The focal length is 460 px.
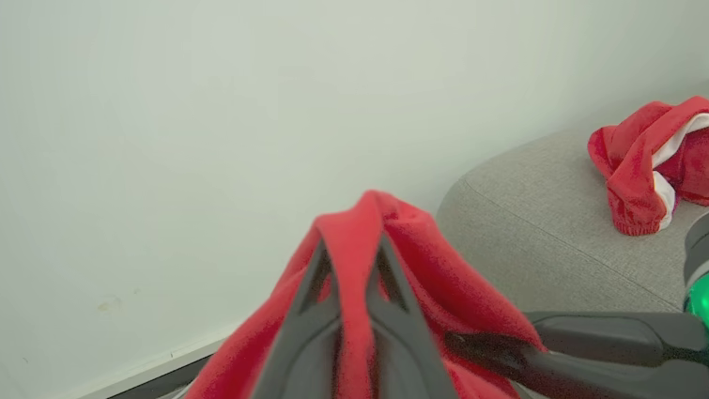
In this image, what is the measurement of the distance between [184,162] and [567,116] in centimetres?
69.9

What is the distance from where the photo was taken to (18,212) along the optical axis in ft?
1.56

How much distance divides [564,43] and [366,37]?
0.38 metres

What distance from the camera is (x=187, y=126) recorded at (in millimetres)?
539

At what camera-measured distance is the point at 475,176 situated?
604 mm

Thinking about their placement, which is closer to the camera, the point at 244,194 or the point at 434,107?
the point at 244,194

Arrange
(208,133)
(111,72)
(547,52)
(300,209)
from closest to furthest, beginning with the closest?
(111,72), (208,133), (300,209), (547,52)

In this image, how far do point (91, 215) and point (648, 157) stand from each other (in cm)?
58.0

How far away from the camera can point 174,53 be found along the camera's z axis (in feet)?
1.64

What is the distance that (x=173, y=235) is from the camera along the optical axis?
58.5cm

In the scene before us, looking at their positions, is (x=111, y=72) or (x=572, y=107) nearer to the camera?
(x=111, y=72)

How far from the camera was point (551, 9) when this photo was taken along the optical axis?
2.431 ft

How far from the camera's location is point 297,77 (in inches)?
23.09

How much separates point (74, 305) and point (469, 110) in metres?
0.64

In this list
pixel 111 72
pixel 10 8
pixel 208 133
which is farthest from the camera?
pixel 208 133

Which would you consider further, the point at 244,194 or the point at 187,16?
the point at 244,194

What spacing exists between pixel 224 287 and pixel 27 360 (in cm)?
26.2

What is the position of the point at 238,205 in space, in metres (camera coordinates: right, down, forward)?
(-0.157, 0.008, 0.616)

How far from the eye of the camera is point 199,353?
66.4 centimetres

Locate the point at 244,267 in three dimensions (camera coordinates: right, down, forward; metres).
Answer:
(-0.161, 0.100, 0.663)

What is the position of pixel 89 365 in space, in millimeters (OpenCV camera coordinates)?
(-360, 226, 592)

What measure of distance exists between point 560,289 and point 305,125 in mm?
369

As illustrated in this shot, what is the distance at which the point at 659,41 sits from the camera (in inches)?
36.35
